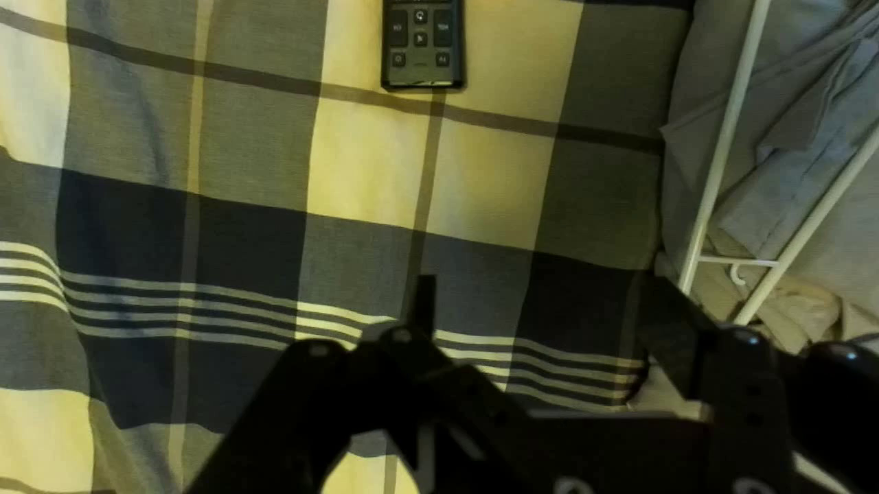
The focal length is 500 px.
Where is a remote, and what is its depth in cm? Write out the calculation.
Pixel: (423, 47)
Edges: (382, 45), (464, 45)
Size in the image = 464 - 382 = 82 px
Physical size ~ 5.0 cm
Distance = focal length * physical size / size in the image = 500 * 5.0 / 82 = 30.5 cm
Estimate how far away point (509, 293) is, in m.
0.338
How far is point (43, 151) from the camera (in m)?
0.320
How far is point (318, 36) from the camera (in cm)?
31.6
